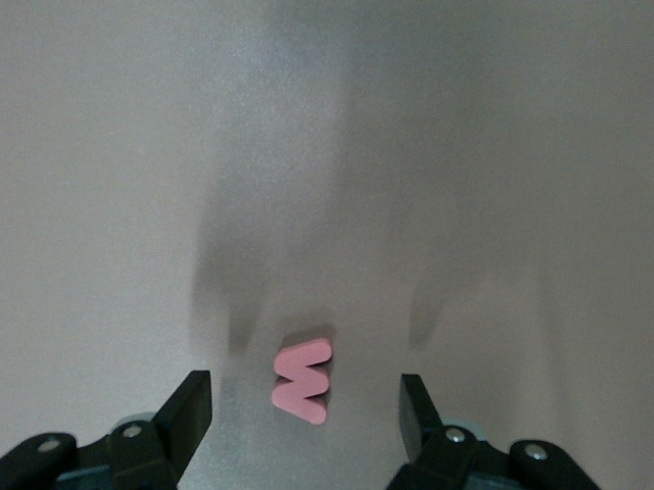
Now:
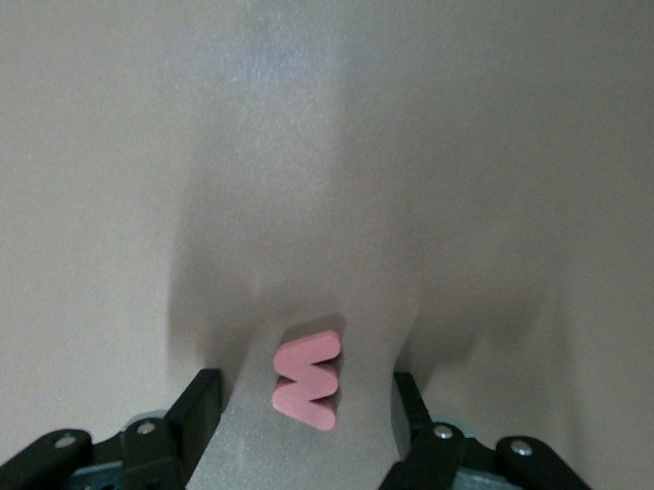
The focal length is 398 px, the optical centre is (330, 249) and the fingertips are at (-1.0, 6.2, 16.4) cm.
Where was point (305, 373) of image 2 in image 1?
[301, 374]
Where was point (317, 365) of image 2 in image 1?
[311, 367]
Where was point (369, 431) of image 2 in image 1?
[355, 425]
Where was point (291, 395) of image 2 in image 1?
[289, 393]
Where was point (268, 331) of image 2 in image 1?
[269, 337]
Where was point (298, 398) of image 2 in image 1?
[295, 396]
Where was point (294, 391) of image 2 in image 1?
[291, 389]
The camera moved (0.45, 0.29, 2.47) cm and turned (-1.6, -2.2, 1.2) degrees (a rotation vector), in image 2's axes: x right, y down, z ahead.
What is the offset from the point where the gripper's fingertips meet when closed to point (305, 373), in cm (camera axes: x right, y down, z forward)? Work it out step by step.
Match in image 1: (301, 374)
Lens distortion: small
Without the rotation = (301, 374) rotated by (1.6, 2.2, -1.2) degrees = (319, 362)
Disparity in x = 319 - 305 = 14 px
Pixels from centre = 319 - 330 = -11 px
Depth = (focal length × move right - pixels from centre × move ahead) / disparity = (398 × 0.45 - (-11) × 2.47) / 14 = (179.1 - (-27.17)) / 14 = 206.27 / 14 = 14.7 cm
Right of the camera = (x - centre x) × depth / focal length = (305 - 330) × 14.7 / 398 = -0.9 cm
Down from the camera = (y - centre y) × depth / focal length = (373 - 249) × 14.7 / 398 = 4.6 cm
From the fingertips = (right, down, depth) - fingertips = (-0.9, 4.6, 14.7) - (-1.0, 6.2, 16.4) = (0.1, -1.6, -1.7) cm
Would the fingertips close on that exact spot? maybe
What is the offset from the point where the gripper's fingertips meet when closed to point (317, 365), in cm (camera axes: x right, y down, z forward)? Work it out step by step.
Match in image 1: (311, 367)
Lens distortion: small
Without the rotation = (311, 367) rotated by (1.6, 2.2, -1.2) degrees = (329, 355)
Disparity in x = 329 - 317 = 12 px
Pixels from centre = 329 - 330 = -1 px
Depth = (focal length × move right - pixels from centre × move ahead) / disparity = (398 × 0.45 - (-1) × 2.47) / 12 = (179.1 - (-2.47)) / 12 = 181.57 / 12 = 15.1 cm
Right of the camera = (x - centre x) × depth / focal length = (317 - 330) × 15.1 / 398 = -0.5 cm
Down from the camera = (y - centre y) × depth / focal length = (365 - 249) × 15.1 / 398 = 4.4 cm
From the fingertips = (right, down, depth) - fingertips = (-0.5, 4.4, 15.1) - (-1.0, 6.2, 16.4) = (0.5, -1.8, -1.3) cm
Would the fingertips close on that exact spot? no
